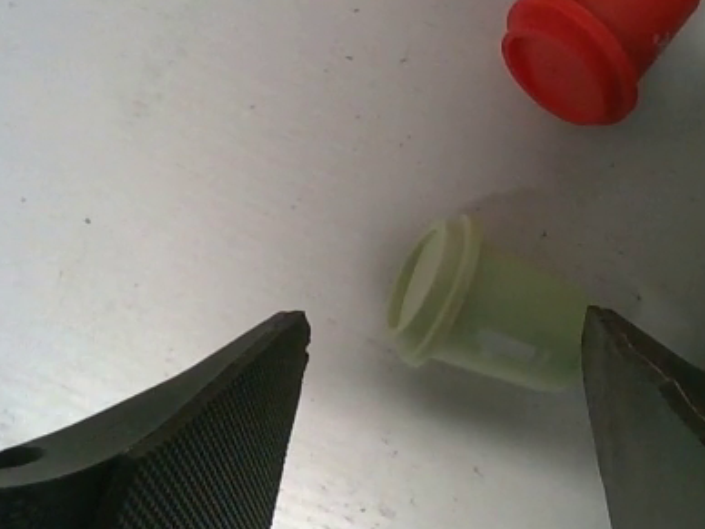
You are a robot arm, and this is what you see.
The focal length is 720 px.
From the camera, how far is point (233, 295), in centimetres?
18.8 centimetres
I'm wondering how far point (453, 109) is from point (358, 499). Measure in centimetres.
10.3 centimetres
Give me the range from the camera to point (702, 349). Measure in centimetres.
17.6 centimetres
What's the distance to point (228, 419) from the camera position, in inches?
4.2 inches
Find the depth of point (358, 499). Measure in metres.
0.187 metres
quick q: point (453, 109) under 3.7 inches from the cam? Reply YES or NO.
NO
